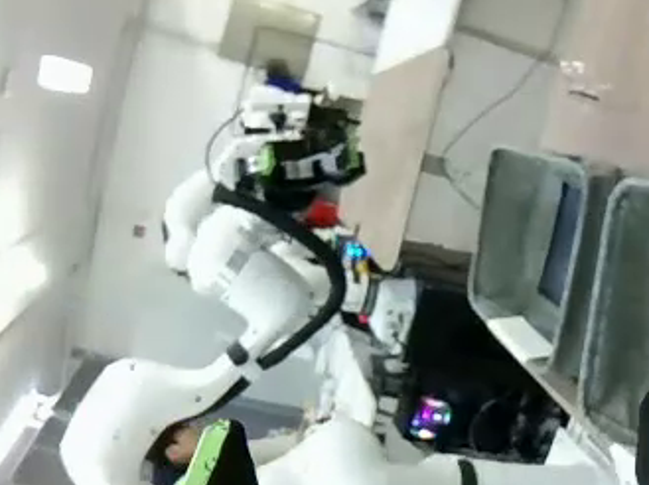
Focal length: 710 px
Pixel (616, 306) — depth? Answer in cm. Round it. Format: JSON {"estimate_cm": 60}
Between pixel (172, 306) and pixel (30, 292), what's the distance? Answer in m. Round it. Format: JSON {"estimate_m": 2.05}
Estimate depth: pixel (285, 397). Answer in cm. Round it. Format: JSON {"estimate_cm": 623}
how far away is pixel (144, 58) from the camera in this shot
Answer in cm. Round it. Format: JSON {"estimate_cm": 620}
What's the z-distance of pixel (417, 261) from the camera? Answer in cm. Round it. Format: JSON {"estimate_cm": 216}
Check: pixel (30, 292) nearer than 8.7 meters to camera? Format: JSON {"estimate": true}
